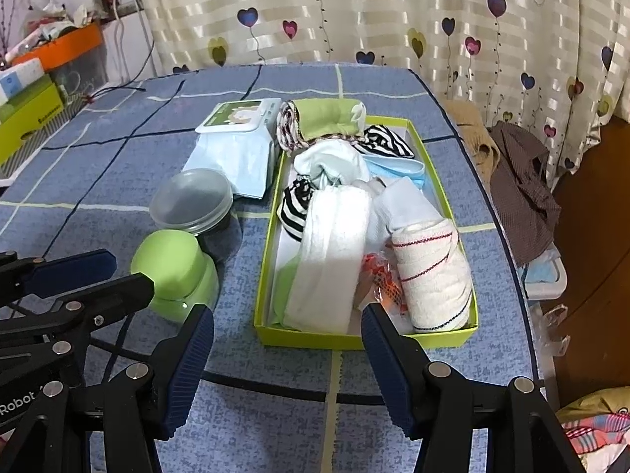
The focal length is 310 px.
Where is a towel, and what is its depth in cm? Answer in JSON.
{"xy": [334, 237], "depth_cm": 20.5}
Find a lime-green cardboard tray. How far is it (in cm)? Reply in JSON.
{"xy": [271, 335], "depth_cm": 19.5}
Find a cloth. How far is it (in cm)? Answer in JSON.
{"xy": [524, 201], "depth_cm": 57.5}
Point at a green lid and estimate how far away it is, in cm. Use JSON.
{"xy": [169, 257], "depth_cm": 19.5}
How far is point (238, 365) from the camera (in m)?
0.20
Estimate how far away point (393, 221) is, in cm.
21.7
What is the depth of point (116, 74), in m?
0.77
